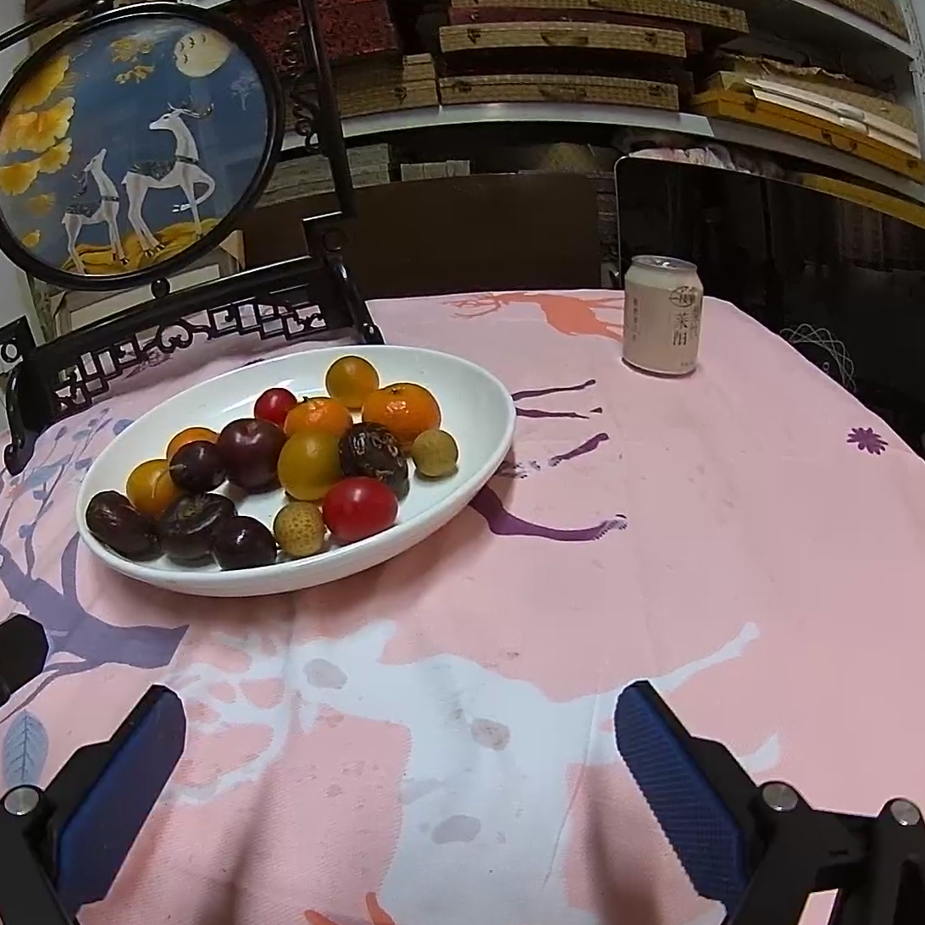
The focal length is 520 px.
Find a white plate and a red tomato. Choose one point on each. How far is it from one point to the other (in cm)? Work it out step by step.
White plate: pixel (474, 401), depth ≈ 30.7 cm
Red tomato: pixel (361, 505), depth ≈ 22.7 cm
Offset across the image ≈ 9.2 cm
Depth offset = 30.7 - 22.7 = 8.0 cm
Distance = √(offset across the image² + depth offset²) = √(9.2² + 8.0²) = 12.2 cm
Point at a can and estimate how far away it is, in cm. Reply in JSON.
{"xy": [662, 318], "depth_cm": 33.4}
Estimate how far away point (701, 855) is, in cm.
6.7
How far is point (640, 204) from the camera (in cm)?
81.2
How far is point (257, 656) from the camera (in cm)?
20.6
